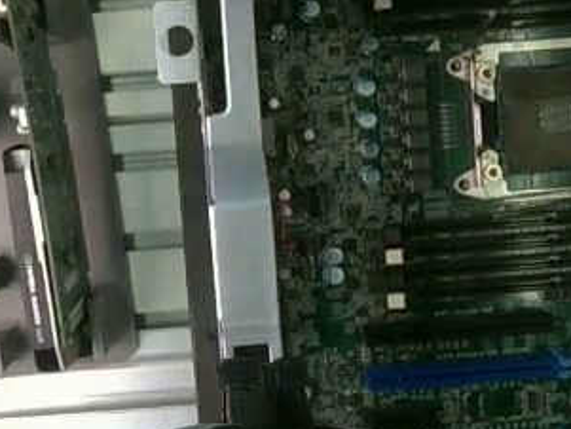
What's the z-distance of the surface at (148, 236) from the camera, in millimeters?

370

Guess how far the surface at (302, 355) is from the lens. In millimeters, please.

363

Distance between the surface at (61, 131) and the surface at (302, 355) please
In millimeters, please.

154

Need depth of the surface at (480, 298) from the camera. In millimeters, please.

367

At what distance from the camera does the surface at (340, 35) appear, in millimeters?

350

Say how far the surface at (148, 236) is from the surface at (480, 298). In millimeters, please.

163

